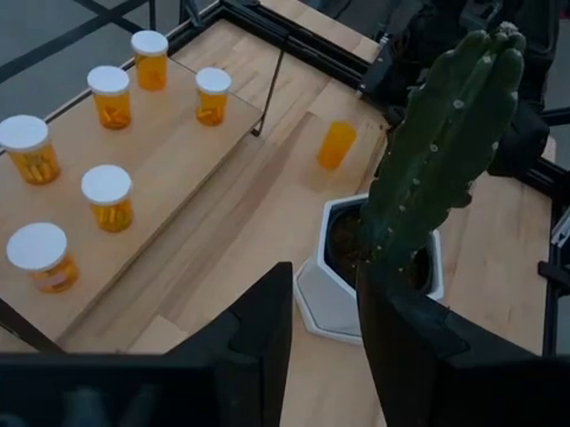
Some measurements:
In the wrist camera image, the vertical offset of the cactus at x=461, y=106 from the gripper's pointing line is 4.0 cm up.
Relative to the jaws, the side-to-side position of the cactus at x=461, y=106 is 8.9 cm right.
For the fingertips to be even with the cactus at x=461, y=106, the arm must advance 14.3 cm.
